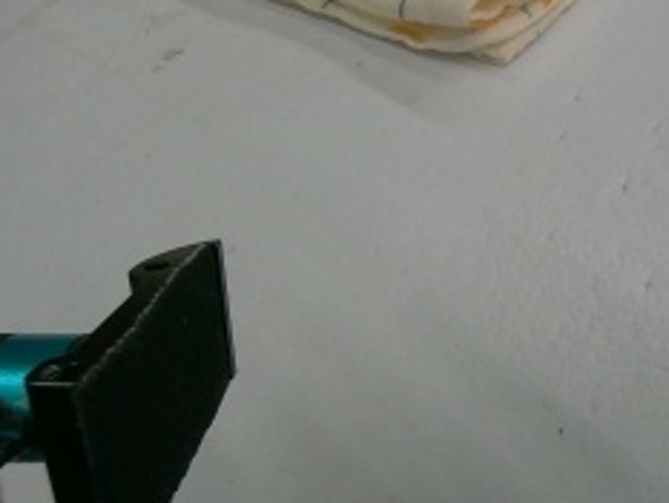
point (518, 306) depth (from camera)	0.155 m
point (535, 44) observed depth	0.218 m
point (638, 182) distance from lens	0.169 m
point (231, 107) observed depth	0.235 m
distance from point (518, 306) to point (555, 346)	0.015 m
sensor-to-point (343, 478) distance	0.140 m
